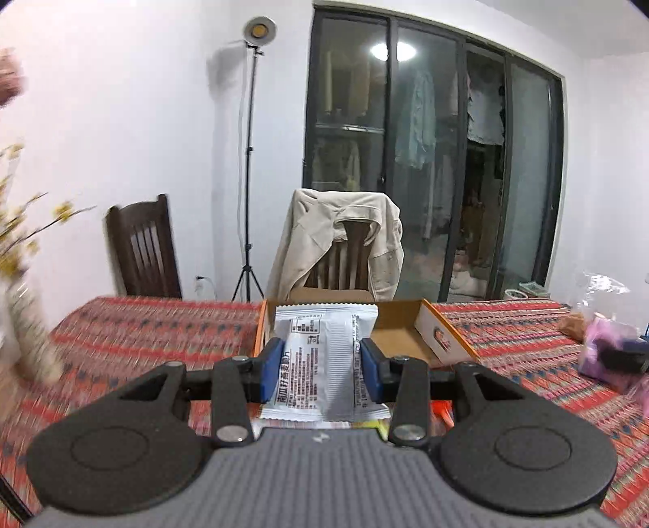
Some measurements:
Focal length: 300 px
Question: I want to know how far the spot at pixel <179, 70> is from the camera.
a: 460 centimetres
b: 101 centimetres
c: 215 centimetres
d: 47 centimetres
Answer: b: 101 centimetres

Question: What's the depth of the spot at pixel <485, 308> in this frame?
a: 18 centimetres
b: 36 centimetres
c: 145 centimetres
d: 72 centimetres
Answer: d: 72 centimetres

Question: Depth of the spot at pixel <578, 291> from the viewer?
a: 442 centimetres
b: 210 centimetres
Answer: b: 210 centimetres

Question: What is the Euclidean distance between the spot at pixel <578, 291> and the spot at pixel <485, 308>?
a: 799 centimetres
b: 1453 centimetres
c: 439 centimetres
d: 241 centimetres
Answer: d: 241 centimetres

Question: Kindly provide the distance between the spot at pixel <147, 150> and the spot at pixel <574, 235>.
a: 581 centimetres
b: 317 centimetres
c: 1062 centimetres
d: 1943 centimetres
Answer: b: 317 centimetres

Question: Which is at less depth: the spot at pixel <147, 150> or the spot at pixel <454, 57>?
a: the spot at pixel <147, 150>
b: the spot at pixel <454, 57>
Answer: a: the spot at pixel <147, 150>

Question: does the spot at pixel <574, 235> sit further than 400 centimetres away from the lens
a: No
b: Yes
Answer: a: No

